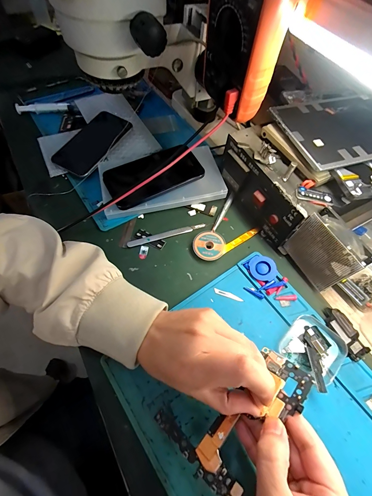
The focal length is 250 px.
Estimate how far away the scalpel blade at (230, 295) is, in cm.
32.5
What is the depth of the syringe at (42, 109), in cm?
46.7
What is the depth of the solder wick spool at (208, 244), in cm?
35.4
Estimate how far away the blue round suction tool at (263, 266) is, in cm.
33.8
